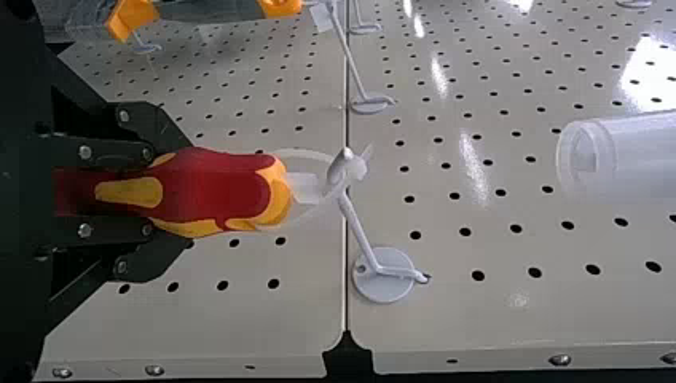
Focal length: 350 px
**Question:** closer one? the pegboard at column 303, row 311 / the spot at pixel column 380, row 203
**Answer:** That's the pegboard at column 303, row 311.

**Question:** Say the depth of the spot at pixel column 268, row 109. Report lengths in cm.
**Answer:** 31.7 cm, roughly.

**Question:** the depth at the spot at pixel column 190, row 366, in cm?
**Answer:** That's 17.1 cm.

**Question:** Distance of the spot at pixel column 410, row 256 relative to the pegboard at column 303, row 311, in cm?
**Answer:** Around 6.5 cm, point to point.

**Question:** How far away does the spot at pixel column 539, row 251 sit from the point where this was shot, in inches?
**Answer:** That's 7.3 in.

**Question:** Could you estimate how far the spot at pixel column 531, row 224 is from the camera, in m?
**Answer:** Looks like 0.199 m.

